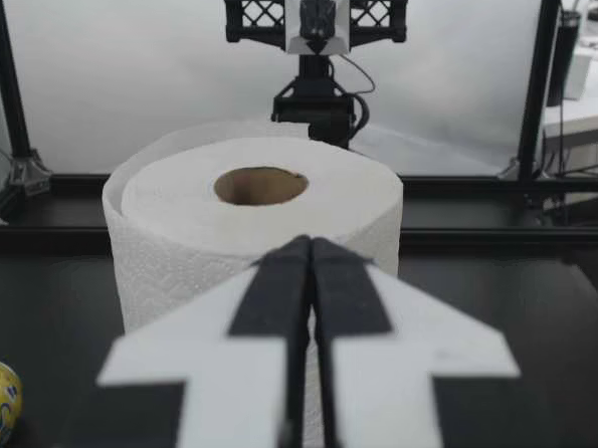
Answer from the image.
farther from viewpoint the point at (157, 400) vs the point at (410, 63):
the point at (410, 63)
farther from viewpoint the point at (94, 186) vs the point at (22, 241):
the point at (94, 186)
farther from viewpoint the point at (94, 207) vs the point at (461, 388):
the point at (94, 207)
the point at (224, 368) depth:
7 cm
